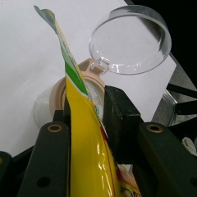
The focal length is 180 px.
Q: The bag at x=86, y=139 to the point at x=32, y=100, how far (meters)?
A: About 0.206 meters.
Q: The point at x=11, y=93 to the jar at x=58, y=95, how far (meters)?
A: About 0.099 meters.
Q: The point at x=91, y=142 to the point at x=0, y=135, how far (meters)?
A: About 0.201 meters.
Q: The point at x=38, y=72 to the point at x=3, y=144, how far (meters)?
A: About 0.120 meters.
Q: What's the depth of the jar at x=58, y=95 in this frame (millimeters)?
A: Maybe 193 millimeters.
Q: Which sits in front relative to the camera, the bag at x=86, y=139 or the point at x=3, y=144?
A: the bag at x=86, y=139
